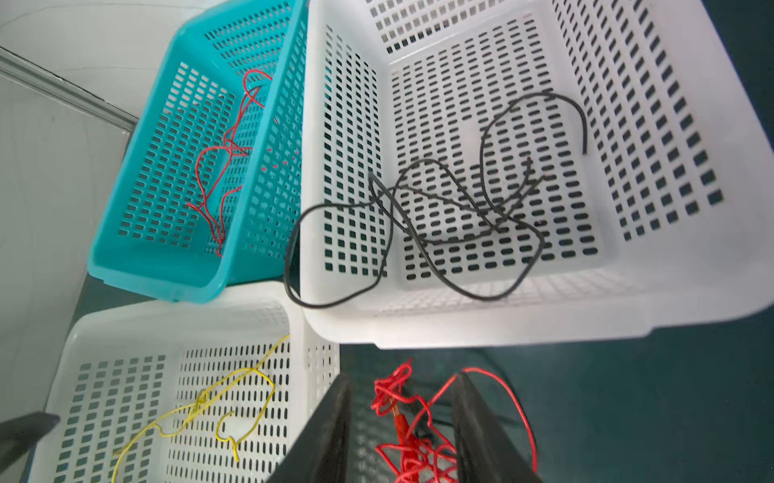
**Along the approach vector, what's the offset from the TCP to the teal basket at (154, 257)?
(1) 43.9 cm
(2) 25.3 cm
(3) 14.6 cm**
(2) 25.3 cm

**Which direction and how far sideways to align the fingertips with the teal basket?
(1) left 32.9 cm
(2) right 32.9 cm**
(1) left 32.9 cm

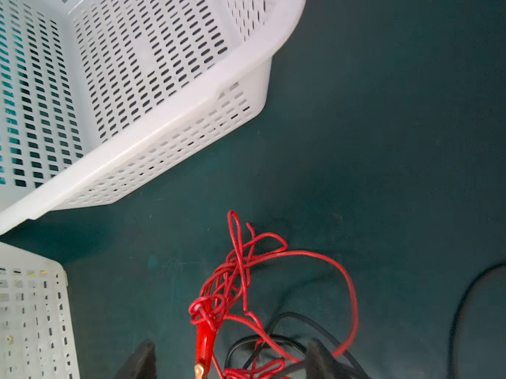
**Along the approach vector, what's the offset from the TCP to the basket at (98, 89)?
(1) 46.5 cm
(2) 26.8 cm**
(2) 26.8 cm

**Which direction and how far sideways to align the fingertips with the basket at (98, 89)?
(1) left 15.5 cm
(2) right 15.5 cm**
(1) left 15.5 cm

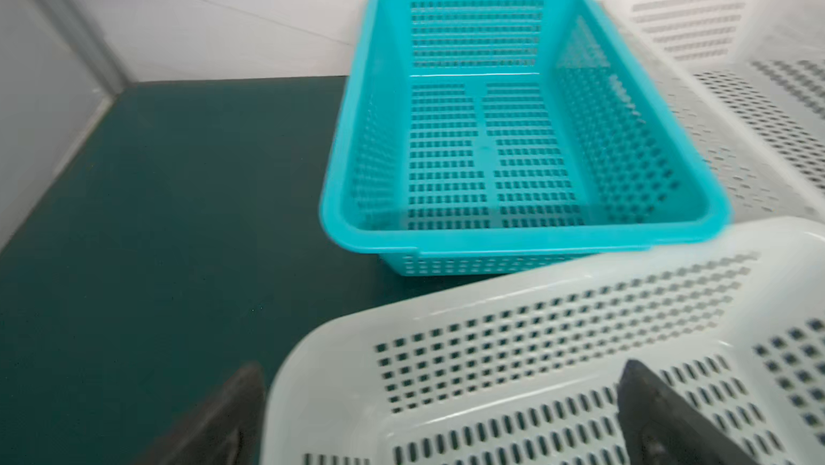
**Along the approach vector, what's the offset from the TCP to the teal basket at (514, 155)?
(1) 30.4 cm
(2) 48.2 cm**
(1) 30.4 cm

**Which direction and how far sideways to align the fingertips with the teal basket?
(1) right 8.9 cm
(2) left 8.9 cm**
(1) right 8.9 cm

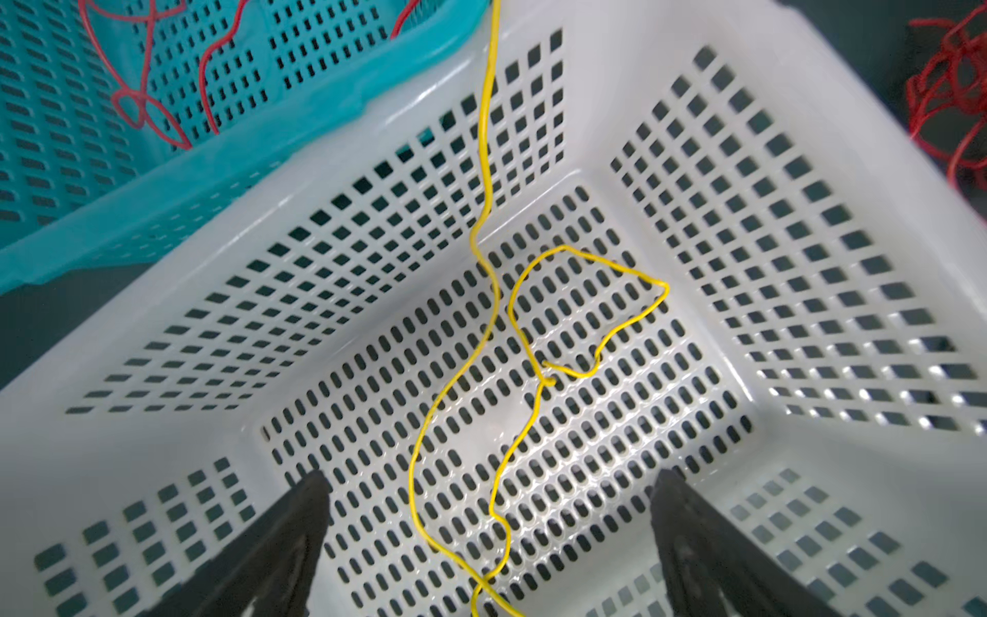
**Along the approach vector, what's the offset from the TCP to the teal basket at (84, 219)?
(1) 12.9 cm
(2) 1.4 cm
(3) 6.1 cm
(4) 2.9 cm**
(3) 6.1 cm

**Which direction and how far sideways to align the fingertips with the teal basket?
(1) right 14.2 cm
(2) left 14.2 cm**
(2) left 14.2 cm

